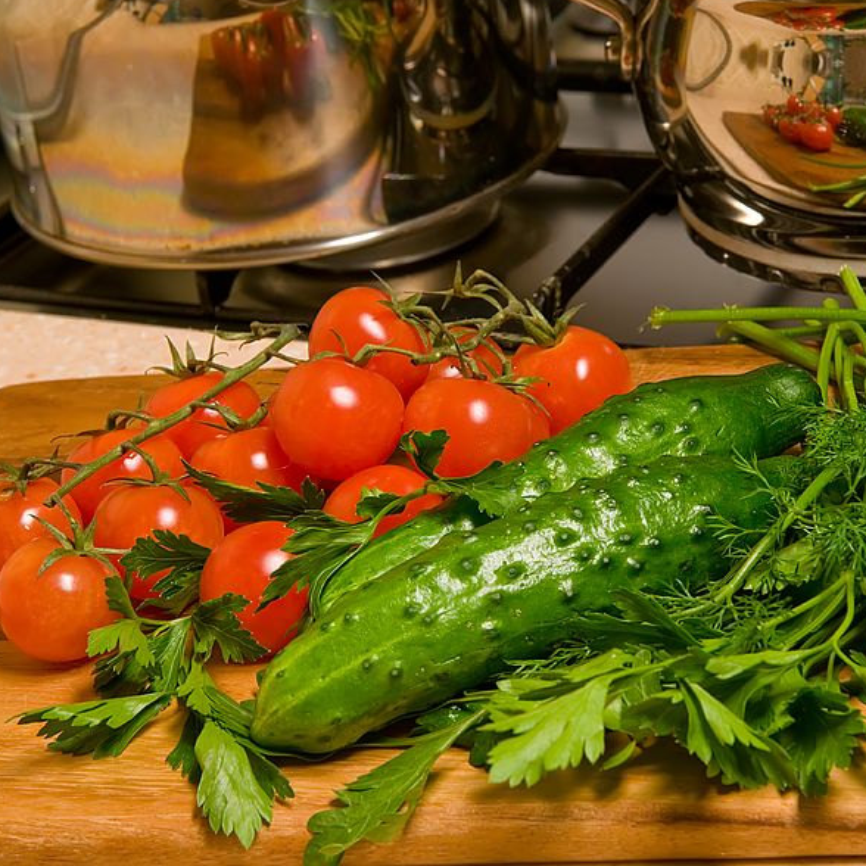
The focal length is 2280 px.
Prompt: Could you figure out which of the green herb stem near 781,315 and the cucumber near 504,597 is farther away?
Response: the green herb stem

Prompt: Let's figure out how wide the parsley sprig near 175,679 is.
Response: 0.065 meters

